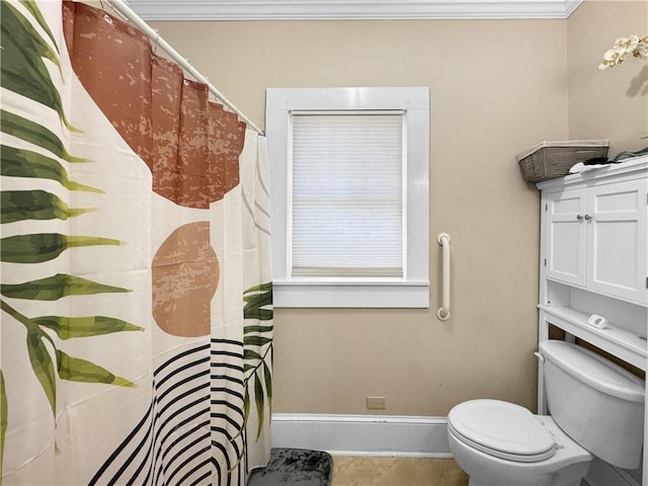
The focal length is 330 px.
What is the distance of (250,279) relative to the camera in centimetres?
148

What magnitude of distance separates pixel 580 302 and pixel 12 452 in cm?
211

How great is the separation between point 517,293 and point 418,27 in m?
1.56

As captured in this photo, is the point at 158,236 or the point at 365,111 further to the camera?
the point at 365,111

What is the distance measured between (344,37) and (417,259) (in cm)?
130

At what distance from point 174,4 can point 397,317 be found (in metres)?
2.14

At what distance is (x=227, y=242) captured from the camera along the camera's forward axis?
3.94ft

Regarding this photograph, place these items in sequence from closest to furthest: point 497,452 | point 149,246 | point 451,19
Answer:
point 149,246 < point 497,452 < point 451,19

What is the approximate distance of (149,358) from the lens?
0.81 metres

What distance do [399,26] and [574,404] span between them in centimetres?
202

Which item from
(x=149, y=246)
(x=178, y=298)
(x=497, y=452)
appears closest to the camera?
(x=149, y=246)

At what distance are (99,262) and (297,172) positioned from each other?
128 centimetres

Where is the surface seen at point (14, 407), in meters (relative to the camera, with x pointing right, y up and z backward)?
(-0.52, -0.28, -0.56)

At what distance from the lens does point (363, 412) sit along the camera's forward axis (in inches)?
73.7

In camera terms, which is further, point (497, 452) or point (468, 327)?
point (468, 327)

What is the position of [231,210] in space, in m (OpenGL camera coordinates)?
(-0.34, 0.12, -1.23)

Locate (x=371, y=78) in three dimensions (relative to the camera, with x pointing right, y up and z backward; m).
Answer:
(0.26, 0.91, -1.84)

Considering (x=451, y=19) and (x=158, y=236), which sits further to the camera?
(x=451, y=19)

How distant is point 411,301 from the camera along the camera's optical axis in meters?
1.84

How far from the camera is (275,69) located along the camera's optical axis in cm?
186

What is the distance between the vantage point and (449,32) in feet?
5.99

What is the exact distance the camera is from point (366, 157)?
6.12 ft

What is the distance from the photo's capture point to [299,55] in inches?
72.9
